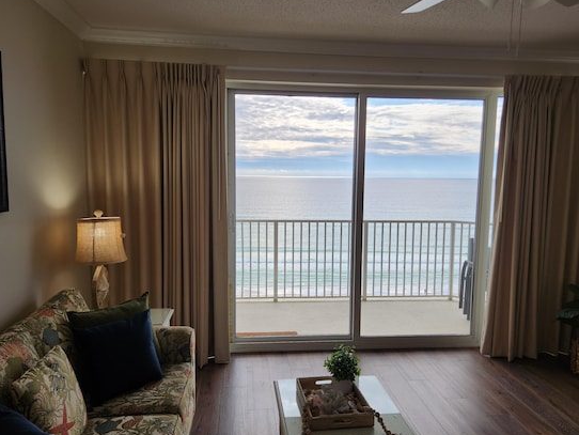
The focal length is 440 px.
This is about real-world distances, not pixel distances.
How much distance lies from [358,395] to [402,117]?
2.69 m

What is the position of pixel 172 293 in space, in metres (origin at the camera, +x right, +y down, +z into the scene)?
(-0.97, 0.63, 3.60)

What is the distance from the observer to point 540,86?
371cm

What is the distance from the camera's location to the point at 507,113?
371 cm

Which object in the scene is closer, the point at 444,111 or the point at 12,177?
the point at 12,177

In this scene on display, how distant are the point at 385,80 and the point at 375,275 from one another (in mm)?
2392

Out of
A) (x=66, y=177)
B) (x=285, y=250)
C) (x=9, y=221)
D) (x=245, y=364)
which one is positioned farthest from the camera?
(x=285, y=250)

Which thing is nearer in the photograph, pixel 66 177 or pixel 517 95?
pixel 66 177

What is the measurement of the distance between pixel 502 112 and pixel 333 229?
86.2 inches

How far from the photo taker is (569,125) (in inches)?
148

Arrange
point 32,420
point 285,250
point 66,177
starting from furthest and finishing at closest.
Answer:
point 285,250 → point 66,177 → point 32,420

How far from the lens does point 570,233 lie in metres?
3.87

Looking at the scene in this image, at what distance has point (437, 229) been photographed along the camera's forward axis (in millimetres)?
5147

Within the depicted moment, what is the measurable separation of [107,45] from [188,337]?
2.32m

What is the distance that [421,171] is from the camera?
13.6 feet

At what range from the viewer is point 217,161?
3.55 meters

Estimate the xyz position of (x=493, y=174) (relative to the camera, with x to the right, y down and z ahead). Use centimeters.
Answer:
(183, -38, 396)

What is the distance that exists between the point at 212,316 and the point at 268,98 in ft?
6.39

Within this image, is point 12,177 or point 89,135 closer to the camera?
point 12,177

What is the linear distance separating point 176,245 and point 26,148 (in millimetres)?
1370

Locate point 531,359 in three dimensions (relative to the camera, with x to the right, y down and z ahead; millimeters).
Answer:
(2155, 1266, 3878)

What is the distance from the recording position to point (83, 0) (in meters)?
2.80

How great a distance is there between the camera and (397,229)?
515 cm
